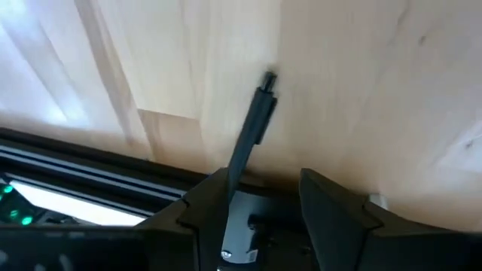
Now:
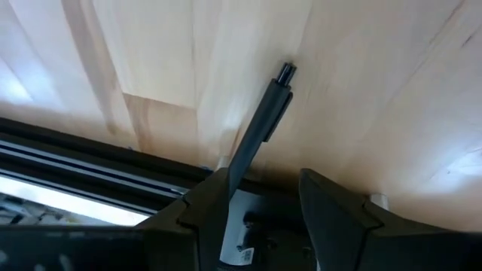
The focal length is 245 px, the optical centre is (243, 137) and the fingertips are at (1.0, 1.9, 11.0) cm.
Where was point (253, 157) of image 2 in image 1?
[248, 158]
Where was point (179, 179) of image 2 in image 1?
[189, 185]
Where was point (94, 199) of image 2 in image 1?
[115, 207]
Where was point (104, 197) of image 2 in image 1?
[123, 205]
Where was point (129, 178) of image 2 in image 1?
[145, 186]
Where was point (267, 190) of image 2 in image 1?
[271, 192]
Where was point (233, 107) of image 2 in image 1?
[230, 116]
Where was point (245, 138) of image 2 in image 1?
[239, 142]
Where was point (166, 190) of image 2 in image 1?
[178, 196]
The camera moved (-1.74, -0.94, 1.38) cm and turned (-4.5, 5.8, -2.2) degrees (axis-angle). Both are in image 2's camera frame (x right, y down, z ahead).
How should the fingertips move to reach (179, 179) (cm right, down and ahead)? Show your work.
Match in image 1: (189, 185)
Lens distortion: small
Without the rotation = (189, 185) rotated by (4.5, -5.8, 2.2) degrees = (162, 164)
Parallax in x = 162 - 179 = -17 px
Pixels from centre = 162 - 243 = -81 px
Depth = (focal length * move right - pixels from centre * move ahead) / parallax = (245 * (-1.74) - (-81) * 1.38) / (-17) = (-426.3 - (-111.78)) / (-17) = -314.52 / (-17) = 18.5 cm
Right of the camera = (x - centre x) * depth / focal length = (179 - 243) * 18.5 / 245 = -4.8 cm
Down from the camera = (y - centre y) * depth / focal length = (179 - 137) * 18.5 / 245 = 3.2 cm
From the fingertips = (right, down, depth) - fingertips = (-4.8, 3.2, 18.5) - (1.0, 1.9, 11.0) = (-5.8, 1.3, 7.5) cm
Between the fingers? no
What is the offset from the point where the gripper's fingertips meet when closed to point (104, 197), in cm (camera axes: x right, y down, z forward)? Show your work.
Match in image 1: (123, 205)
Lens distortion: small
Without the rotation = (123, 205) rotated by (4.5, -5.8, 2.2) degrees = (91, 183)
Parallax in y = 183 - 197 = -14 px
Pixels from centre = 183 - 137 = 46 px
Depth = (focal length * move down - pixels from centre * move ahead) / parallax = (245 * (-0.94) - 46 * 1.38) / (-14) = (-230.3 - 63.48) / (-14) = -293.78 / (-14) = 21.0 cm
Right of the camera: about -12.1 cm
Down from the camera: about 5.2 cm
From the fingertips = (right, down, depth) - fingertips = (-12.1, 5.2, 21.0) - (1.0, 1.9, 11.0) = (-13.1, 3.3, 10.0) cm
Between the fingers? no
